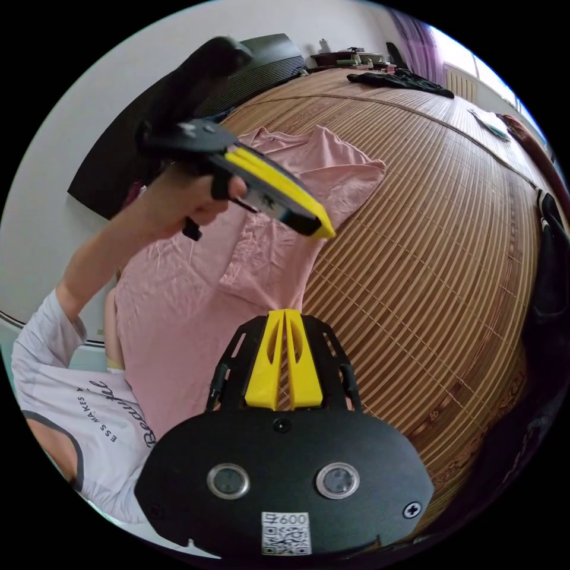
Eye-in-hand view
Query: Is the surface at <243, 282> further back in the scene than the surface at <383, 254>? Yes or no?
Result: yes
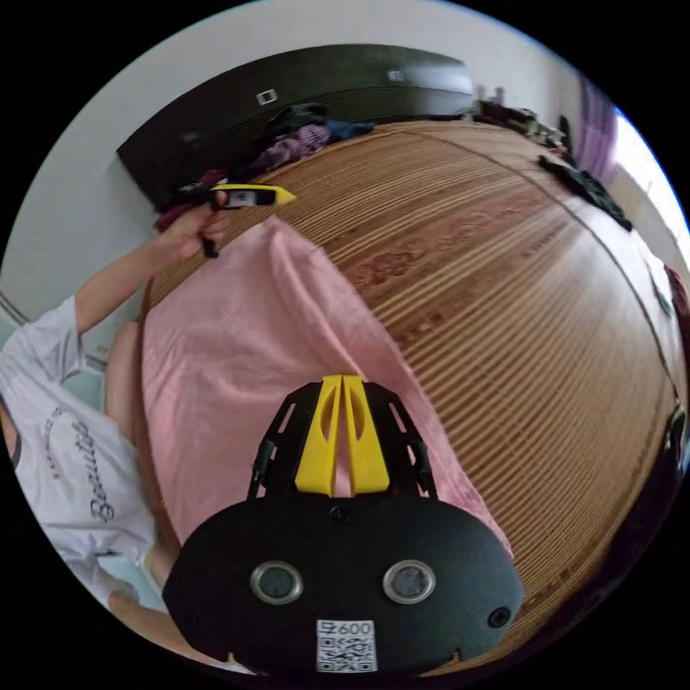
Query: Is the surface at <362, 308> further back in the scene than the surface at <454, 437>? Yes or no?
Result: yes
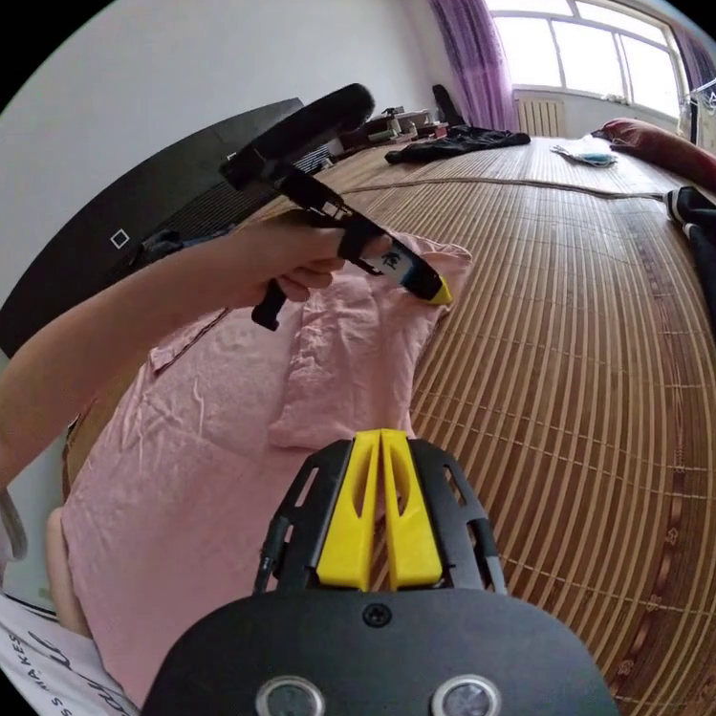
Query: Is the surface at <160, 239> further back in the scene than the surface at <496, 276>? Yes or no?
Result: yes
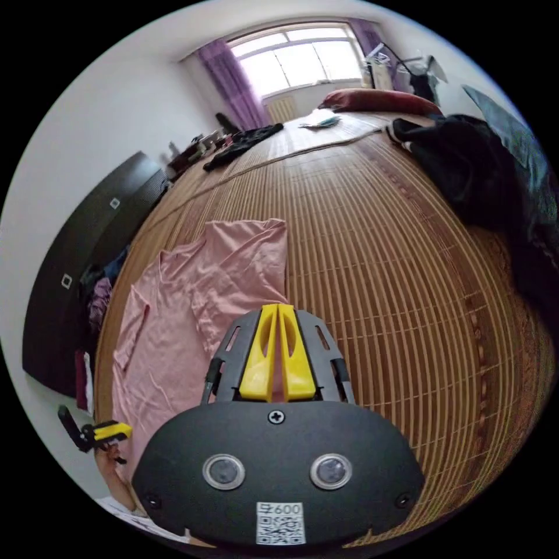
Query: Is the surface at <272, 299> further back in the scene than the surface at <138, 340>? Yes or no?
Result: no
